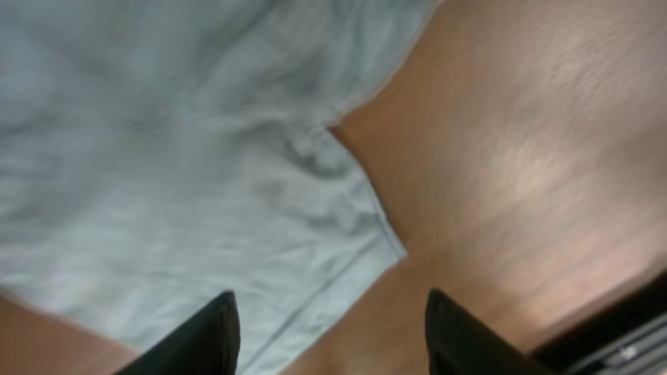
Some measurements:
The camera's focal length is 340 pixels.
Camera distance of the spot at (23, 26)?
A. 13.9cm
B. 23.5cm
A. 13.9cm

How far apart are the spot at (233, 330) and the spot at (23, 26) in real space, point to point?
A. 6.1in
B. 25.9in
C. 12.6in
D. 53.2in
A. 6.1in

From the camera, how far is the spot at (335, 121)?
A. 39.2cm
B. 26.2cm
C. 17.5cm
C. 17.5cm

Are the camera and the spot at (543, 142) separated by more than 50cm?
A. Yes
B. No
B. No

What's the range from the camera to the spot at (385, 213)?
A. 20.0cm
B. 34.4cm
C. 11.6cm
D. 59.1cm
A. 20.0cm

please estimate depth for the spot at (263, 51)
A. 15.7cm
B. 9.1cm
A. 15.7cm

